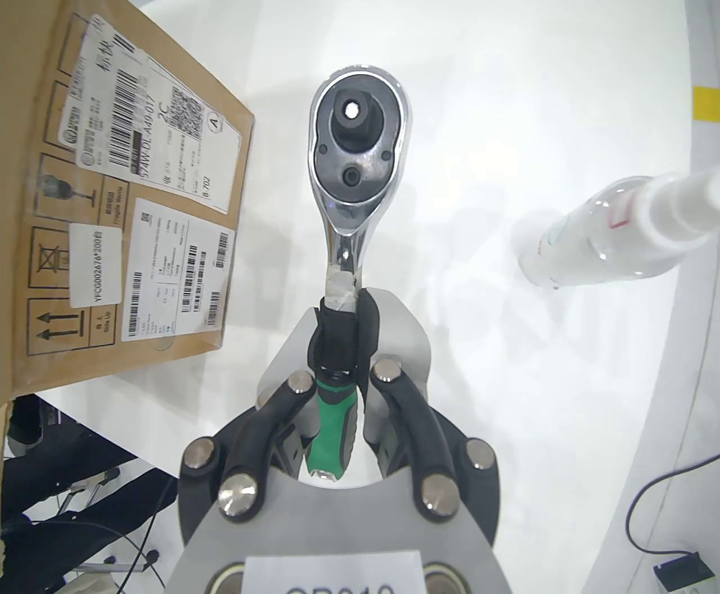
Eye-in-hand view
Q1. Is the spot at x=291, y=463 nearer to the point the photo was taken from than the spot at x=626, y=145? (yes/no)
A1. Yes.

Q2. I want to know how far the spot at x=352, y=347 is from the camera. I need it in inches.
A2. 4.5 inches.

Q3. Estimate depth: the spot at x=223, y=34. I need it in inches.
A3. 10.8 inches.

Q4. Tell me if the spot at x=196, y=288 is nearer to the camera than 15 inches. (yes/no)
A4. Yes.

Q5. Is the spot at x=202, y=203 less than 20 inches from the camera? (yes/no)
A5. Yes.

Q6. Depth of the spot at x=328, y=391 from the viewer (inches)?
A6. 4.6 inches.

